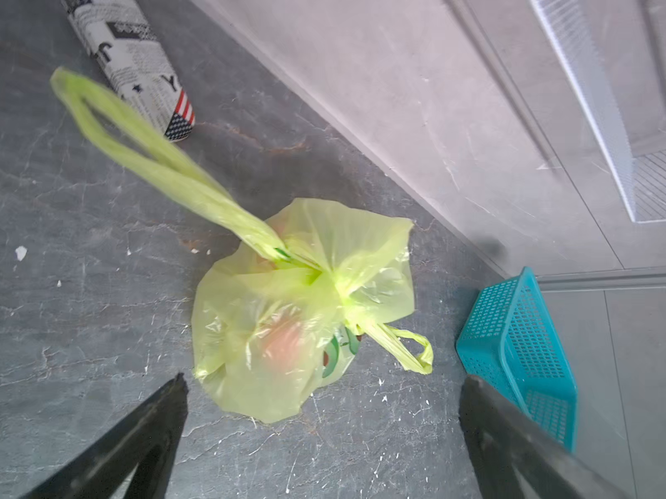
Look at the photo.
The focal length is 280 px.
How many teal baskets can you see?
There is one teal basket.
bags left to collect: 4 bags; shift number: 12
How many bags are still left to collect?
4 bags
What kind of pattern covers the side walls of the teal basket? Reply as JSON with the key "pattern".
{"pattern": "grid of small holes"}
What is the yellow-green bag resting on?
The dark grey, scuffed floor
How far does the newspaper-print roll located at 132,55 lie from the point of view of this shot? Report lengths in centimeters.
25.0
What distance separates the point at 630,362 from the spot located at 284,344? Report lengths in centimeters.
85.6
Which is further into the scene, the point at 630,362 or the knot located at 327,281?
point at 630,362
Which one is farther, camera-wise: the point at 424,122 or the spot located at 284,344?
point at 424,122
